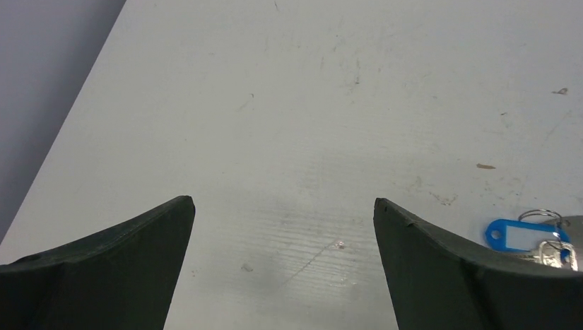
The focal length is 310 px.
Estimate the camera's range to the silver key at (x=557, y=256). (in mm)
196
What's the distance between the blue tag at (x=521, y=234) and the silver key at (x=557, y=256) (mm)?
24
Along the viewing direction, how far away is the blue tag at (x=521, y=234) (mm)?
202
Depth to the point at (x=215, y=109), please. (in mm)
292
